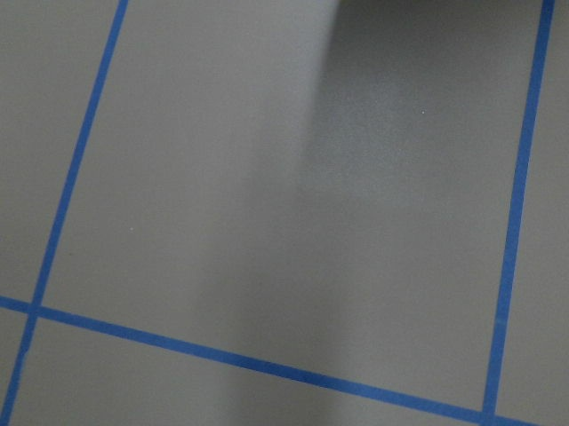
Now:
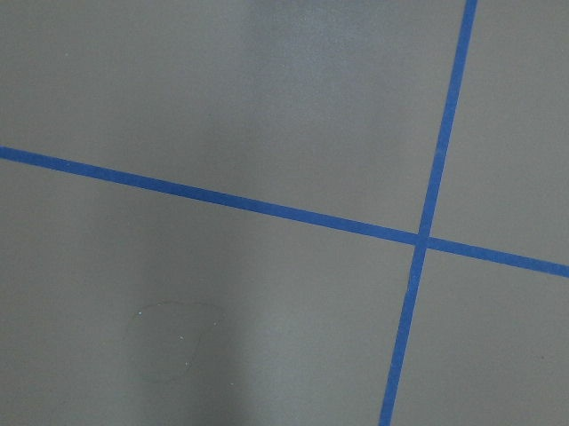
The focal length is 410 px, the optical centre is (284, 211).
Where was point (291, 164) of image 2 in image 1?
[340, 334]
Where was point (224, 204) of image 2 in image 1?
[273, 375]
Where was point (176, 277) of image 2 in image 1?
out of view
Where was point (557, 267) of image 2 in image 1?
out of view
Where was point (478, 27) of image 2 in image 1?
[531, 190]
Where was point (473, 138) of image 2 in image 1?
[535, 307]
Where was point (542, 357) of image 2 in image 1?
out of view
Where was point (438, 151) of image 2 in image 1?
[497, 320]
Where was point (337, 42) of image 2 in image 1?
[384, 210]
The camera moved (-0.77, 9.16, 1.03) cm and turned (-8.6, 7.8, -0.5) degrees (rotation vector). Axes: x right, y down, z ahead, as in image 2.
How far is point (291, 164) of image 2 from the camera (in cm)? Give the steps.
Same point in image 1: (340, 334)
Lens distortion: small
Corrected for the turn = (340, 334) rotated by (8.6, -7.8, 0.5) degrees = (282, 269)
Parallax in y = 269 − 164 = 105 px
Pixels from centre = 269 − 211 = 58 px
Depth = (focal length × move down − pixels from centre × move ahead) / parallax = (410 × 9.16 − 58 × 1.03) / 105 = (3755.6 − 59.74) / 105 = 3695.86 / 105 = 35.2 cm
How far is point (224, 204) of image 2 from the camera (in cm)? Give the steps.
Same point in image 1: (273, 375)
Lens distortion: small
Corrected for the turn = (273, 375) rotated by (8.6, -7.8, 0.5) degrees = (217, 308)
Parallax in y = 308 − 204 = 104 px
Pixels from centre = 308 − 211 = 97 px
Depth = (focal length × move down − pixels from centre × move ahead) / parallax = (410 × 9.16 − 97 × 1.03) / 104 = (3755.6 − 99.91) / 104 = 3655.69 / 104 = 35.2 cm
